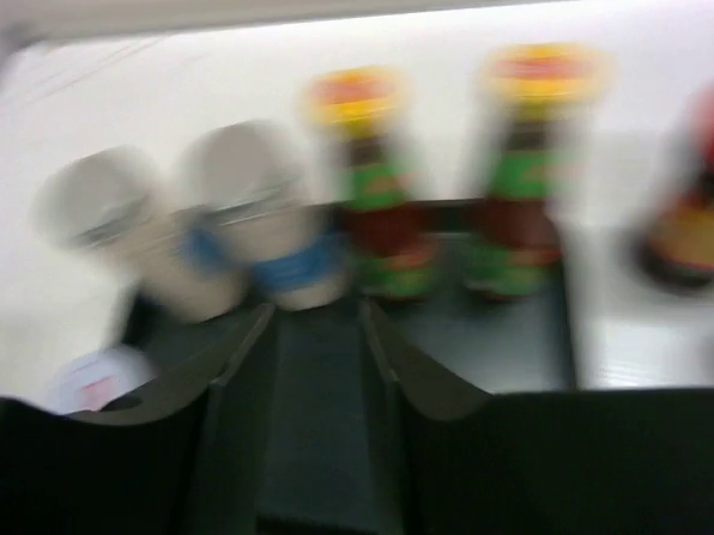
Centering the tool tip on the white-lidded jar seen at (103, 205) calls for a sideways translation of 4.8 inches left.
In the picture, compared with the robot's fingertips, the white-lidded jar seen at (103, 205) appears higher.
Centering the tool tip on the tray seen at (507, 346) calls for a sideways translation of 4.9 inches right.
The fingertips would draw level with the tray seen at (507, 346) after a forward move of 2.9 inches.
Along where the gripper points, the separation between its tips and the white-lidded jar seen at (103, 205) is 4.2 inches.
